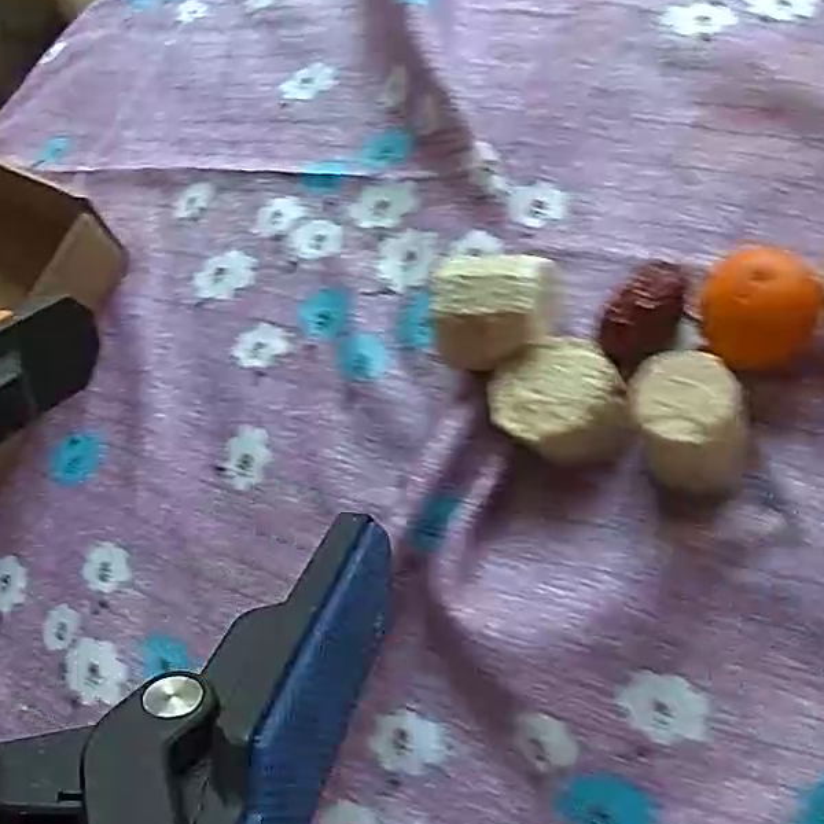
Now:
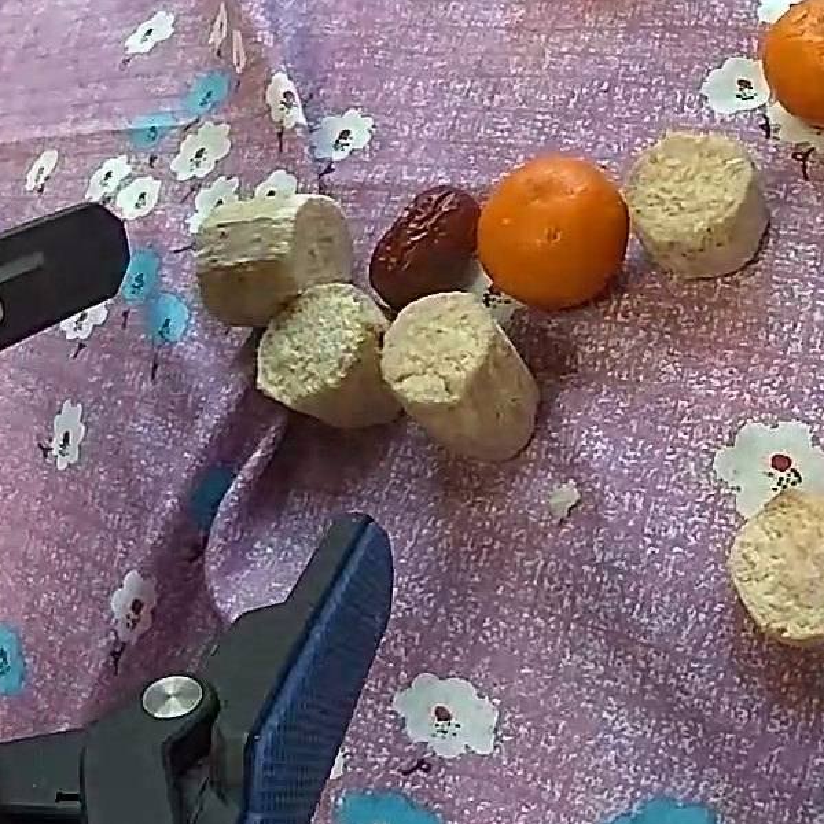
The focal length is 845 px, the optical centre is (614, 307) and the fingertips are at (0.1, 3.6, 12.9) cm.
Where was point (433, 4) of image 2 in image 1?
[615, 95]
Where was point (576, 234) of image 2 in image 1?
[788, 312]
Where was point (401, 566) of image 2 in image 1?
[622, 578]
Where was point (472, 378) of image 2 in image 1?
[724, 424]
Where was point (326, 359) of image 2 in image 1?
[571, 402]
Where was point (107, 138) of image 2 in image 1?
[274, 178]
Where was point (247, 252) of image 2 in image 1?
[490, 303]
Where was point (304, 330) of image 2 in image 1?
[543, 376]
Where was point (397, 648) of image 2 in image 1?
[622, 649]
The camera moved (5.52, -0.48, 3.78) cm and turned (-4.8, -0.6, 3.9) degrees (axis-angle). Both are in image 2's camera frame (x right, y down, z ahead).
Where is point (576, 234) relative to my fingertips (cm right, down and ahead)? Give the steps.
Match in image 1: (788, 312)
Lens distortion: small
With the camera's turn undone = (788, 312) rotated by (4.8, 0.6, -3.9) degrees = (795, 229)
Parallax in x = 795 - 576 = 219 px
Pixels from centre = 795 - 614 = 181 px
Depth = (focal length × move right - pixels from centre × move ahead) / parallax = (845 × 5.52 - 181 × 3.78) / 219 = (4664.4 - 684.18) / 219 = 3980.22 / 219 = 18.2 cm
Right of the camera = (x - centre x) × depth / focal length = (576 - 614) × 18.2 / 845 = -0.8 cm
Down from the camera = (y - centre y) × depth / focal length = (234 - 307) × 18.2 / 845 = -1.6 cm
Offset = (right, down, depth) - fingertips = (-0.8, -1.6, 18.2) - (0.1, 3.6, 12.9) = (-0.9, -5.2, 5.3) cm
Between the fingers? no
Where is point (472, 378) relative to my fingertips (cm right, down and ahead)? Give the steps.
Match in image 1: (724, 424)
Lens distortion: small
With the camera's turn undone = (724, 424) rotated by (4.8, 0.6, -3.9) degrees = (737, 345)
Parallax in x = 737 - 472 = 265 px
Pixels from centre = 737 - 614 = 123 px
Depth = (focal length × move right - pixels from centre × move ahead) / parallax = (845 × 5.52 - 123 × 3.78) / 265 = (4664.4 - 464.94) / 265 = 4199.46 / 265 = 15.8 cm
Right of the camera = (x - centre x) × depth / focal length = (472 - 614) × 15.8 / 845 = -2.7 cm
Down from the camera = (y - centre y) × depth / focal length = (378 - 307) × 15.8 / 845 = 1.3 cm
Offset = (right, down, depth) - fingertips = (-2.7, 1.3, 15.8) - (0.1, 3.6, 12.9) = (-2.8, -2.3, 2.9) cm
Between the fingers? no
